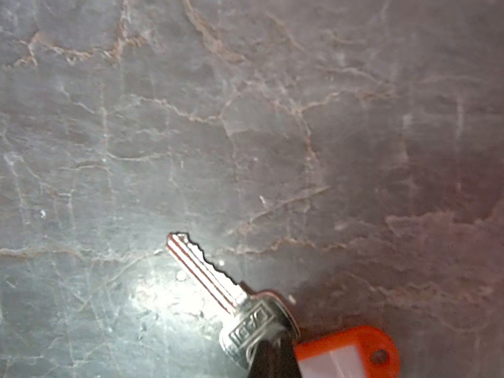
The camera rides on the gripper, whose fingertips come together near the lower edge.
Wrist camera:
Would lining up on the red-tagged key at column 351, row 361 mean heading right? -> Yes.
